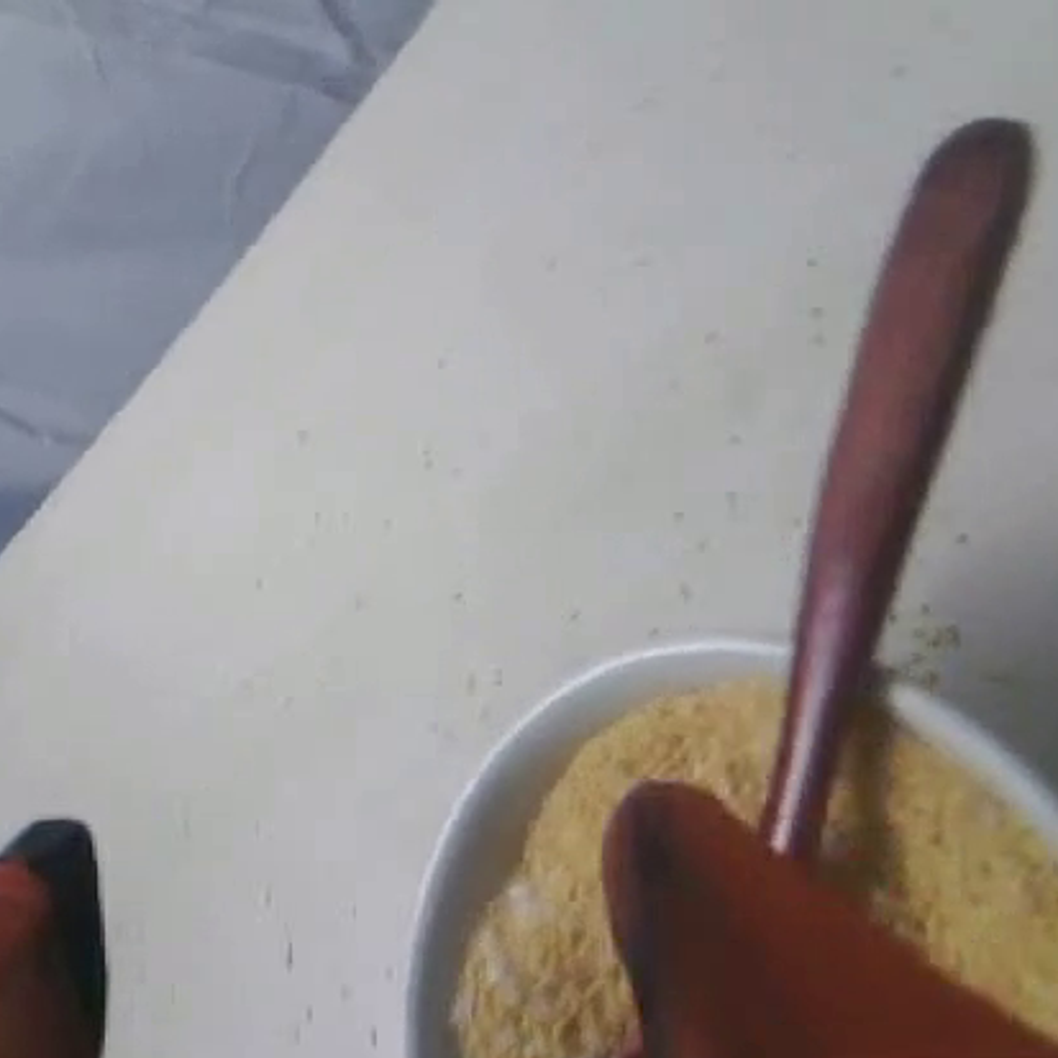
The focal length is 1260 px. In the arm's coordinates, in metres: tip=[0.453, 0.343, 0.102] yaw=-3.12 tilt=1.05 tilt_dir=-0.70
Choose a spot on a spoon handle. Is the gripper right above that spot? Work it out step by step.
Spoon handle: pixel (882, 436)
Going straight down, the gripper lands at: (991, 916)
Gap right in the picture ~ 0.024 m, after correcting for the viewing angle (in raw pixels, the point is left of the landing spot)
Gap up in the picture ~ 0.055 m
Picture right, in the arm's axes = (cos(yaw), sin(yaw)) = (cos(-3.12), sin(-3.12)) = (-1.000, -0.022)
Picture up, in the arm's axes = (-sin(yaw), cos(yaw)) = (0.022, -1.000)
Move = gap right * picture right + gap up * picture up = 0.024 * (-1.000, -0.022) + 0.055 * (0.022, -1.000) = (-0.023, -0.056) m
Goal = tip + move = (0.453, 0.343) + (-0.023, -0.056) = (0.430, 0.287) m
Length of the move = sqrt((-0.023)**2 + (-0.056)**2) = 0.061 m
Lined up (within 0.02 m)? 0.061 >= 0.02, so no
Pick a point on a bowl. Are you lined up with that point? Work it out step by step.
Bowl: pixel (464, 872)
Going straight down, the gripper lands at: (991, 916)
Gap right in the picture ~ -0.062 m
Gap up in the picture ~ 0.005 m
Picture right, in the arm's axes = (cos(yaw), sin(yaw)) = (cos(-3.12), sin(-3.12)) = (-1.000, -0.022)
Picture up, in the arm's axes = (-sin(yaw), cos(yaw)) = (0.022, -1.000)
Move = gap right * picture right + gap up * picture up = -0.062 * (-1.000, -0.022) + 0.005 * (0.022, -1.000) = (0.062, -0.004) m
Goal = tip + move = (0.453, 0.343) + (0.062, -0.004) = (0.515, 0.339) m
Length of the move = sqrt(0.062**2 + (-0.004)**2) = 0.062 m
Lined up (within 0.02 m)? 0.062 >= 0.02, so no
